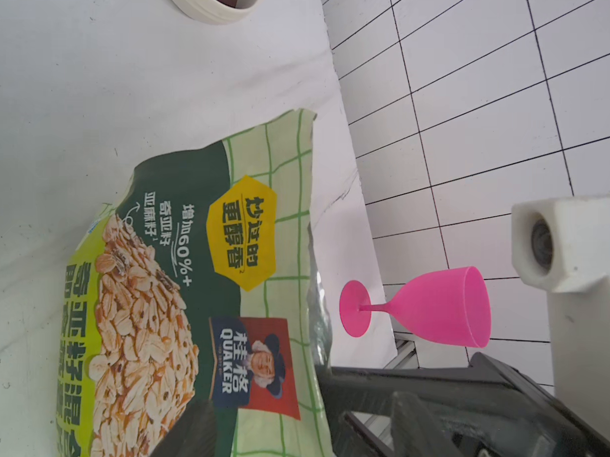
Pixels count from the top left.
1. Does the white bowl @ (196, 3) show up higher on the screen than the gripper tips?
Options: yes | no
yes
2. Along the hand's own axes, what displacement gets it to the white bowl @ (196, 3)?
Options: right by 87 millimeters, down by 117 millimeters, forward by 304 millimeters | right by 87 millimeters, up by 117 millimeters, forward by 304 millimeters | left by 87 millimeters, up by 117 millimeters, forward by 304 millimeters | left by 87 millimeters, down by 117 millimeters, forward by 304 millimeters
left by 87 millimeters, up by 117 millimeters, forward by 304 millimeters
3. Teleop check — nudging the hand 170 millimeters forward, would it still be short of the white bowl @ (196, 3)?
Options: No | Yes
Yes
